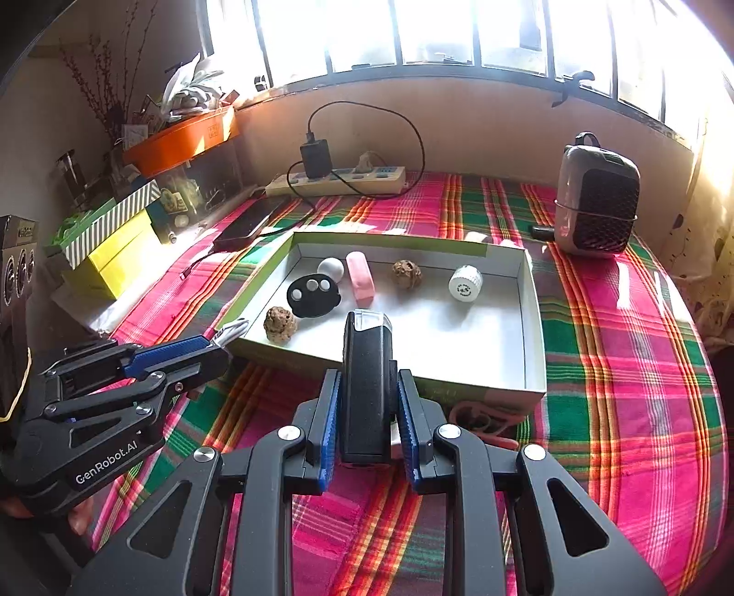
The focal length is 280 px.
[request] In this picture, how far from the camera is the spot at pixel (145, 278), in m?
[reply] 0.370 m.
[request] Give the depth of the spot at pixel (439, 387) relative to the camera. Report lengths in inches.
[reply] 6.2 in.
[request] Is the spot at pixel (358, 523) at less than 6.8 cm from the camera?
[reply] No.
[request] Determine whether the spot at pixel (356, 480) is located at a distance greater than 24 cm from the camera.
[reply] No.
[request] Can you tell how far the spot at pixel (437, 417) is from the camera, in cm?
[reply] 8.8 cm.
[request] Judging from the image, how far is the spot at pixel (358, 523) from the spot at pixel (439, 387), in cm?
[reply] 9.5 cm.
